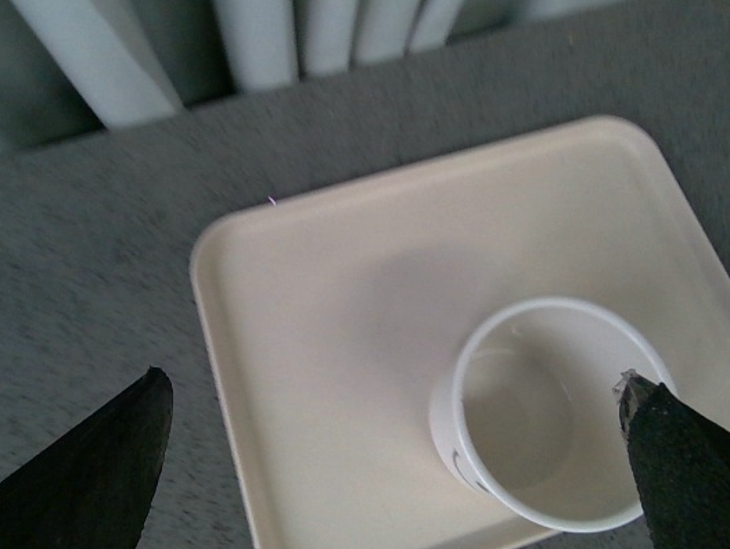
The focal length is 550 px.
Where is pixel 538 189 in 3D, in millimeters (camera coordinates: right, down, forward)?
(117, -58, 378)

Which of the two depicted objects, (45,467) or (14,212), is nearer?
(45,467)

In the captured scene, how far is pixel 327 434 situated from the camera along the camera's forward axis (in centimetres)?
31.0

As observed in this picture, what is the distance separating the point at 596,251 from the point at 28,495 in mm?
356

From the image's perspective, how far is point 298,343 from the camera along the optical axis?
0.329 meters

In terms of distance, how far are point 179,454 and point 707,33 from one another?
1.611 feet

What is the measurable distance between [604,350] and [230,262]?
0.218 meters

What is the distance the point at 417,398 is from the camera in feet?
1.049

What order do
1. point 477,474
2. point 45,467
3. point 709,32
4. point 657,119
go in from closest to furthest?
point 45,467 < point 477,474 < point 657,119 < point 709,32

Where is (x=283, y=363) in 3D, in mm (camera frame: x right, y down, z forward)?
(-48, 52, 323)

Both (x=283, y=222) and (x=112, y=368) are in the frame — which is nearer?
(x=112, y=368)

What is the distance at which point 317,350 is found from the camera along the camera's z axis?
328mm

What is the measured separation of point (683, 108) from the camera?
1.353 ft

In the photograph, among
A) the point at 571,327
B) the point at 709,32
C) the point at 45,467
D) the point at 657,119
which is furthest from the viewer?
the point at 709,32

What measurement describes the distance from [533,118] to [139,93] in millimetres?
273

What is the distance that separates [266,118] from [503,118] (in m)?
0.169

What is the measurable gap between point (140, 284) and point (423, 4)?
10.19 inches

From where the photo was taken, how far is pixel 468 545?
29.2 cm

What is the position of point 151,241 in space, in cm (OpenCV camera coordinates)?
(-13.7, -2.1, 34.8)

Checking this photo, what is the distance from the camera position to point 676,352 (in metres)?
0.340

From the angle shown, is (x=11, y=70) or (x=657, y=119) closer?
(x=11, y=70)

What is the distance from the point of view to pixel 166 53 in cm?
35.6

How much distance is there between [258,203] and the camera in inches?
14.28
